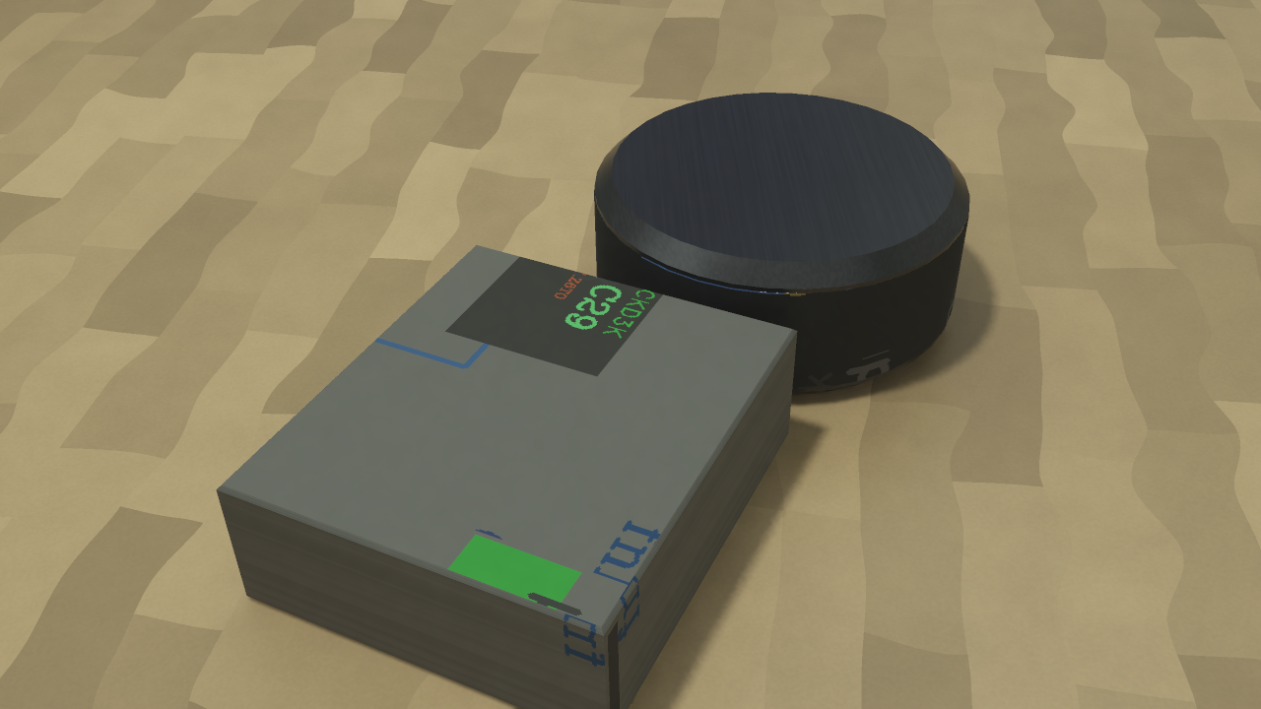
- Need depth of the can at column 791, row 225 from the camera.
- 27 centimeters
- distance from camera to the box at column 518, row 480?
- 22 centimeters
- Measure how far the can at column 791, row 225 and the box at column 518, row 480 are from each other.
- 9 centimeters
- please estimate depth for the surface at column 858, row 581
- 24 centimeters
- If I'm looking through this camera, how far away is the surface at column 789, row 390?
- 26 centimeters
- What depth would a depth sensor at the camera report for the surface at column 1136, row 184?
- 35 centimeters
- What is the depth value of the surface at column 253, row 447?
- 27 centimeters
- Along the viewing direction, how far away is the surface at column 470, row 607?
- 20 centimeters
